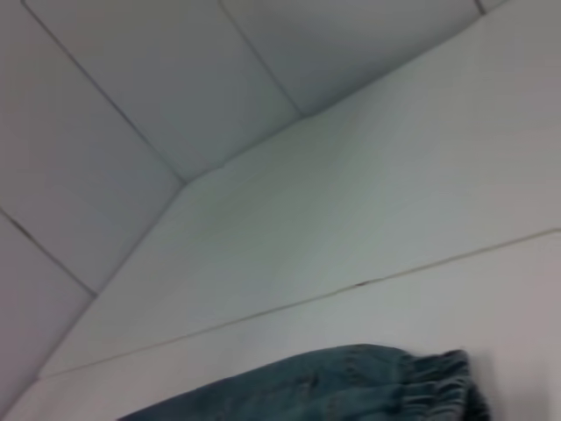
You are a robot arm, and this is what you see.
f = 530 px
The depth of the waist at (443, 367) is 35.6 centimetres.
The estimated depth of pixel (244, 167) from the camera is 114.1 centimetres.
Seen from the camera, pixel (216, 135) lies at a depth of 121.8 centimetres.
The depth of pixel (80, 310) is 105.7 centimetres.
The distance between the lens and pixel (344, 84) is 104.7 centimetres.
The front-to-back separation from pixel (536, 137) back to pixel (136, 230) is 67.4 centimetres.
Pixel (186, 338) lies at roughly 68.0 centimetres from the camera.
